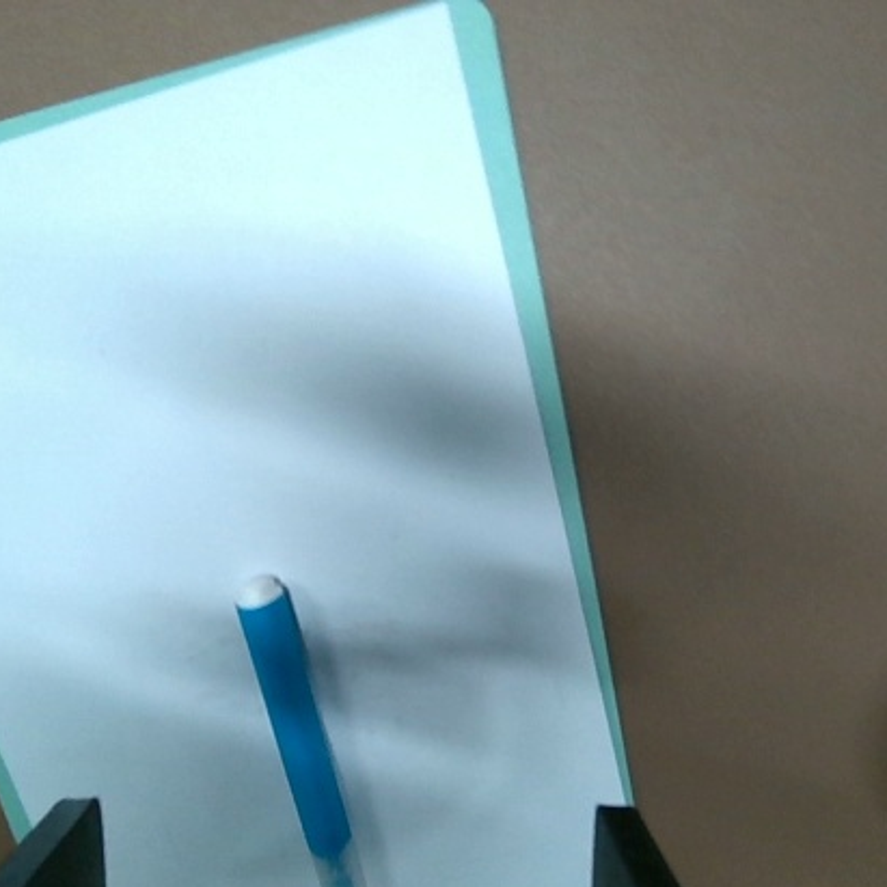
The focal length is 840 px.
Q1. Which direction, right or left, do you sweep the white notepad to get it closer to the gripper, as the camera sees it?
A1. right

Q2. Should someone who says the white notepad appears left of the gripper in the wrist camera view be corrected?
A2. no

